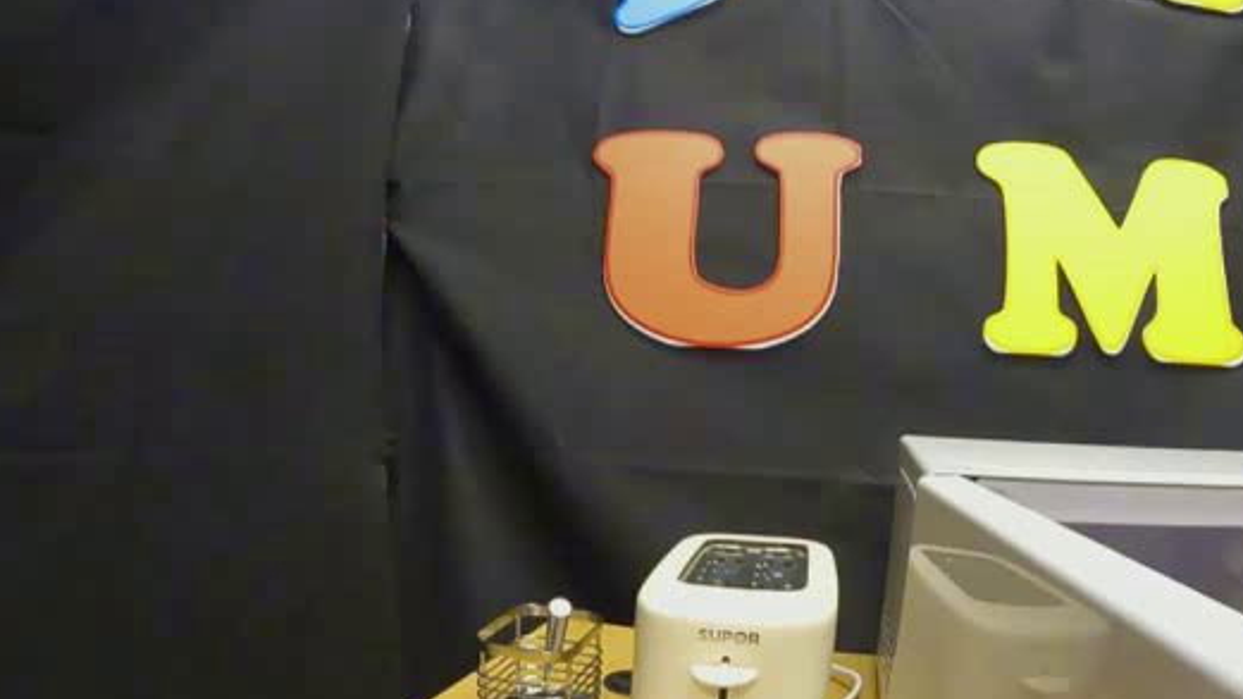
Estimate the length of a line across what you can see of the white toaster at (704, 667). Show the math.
True size ≈ 11.1 cm
Edges: (632, 662), (830, 678)
Size in pixels = √((830 − 632)² + (678 − 662)²) = 199 px
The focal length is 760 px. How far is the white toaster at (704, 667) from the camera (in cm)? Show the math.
Depth = focal length × true size / size in pixels = 760 × 11.1 / 199 = 42.4 cm
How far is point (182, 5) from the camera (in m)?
0.567
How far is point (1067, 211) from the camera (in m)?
0.759
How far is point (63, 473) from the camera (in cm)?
55.2
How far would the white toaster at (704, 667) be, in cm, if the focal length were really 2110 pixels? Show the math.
Depth = focal length × true size / size in pixels = 2110 × 11.1 / 199 = 117.7 cm
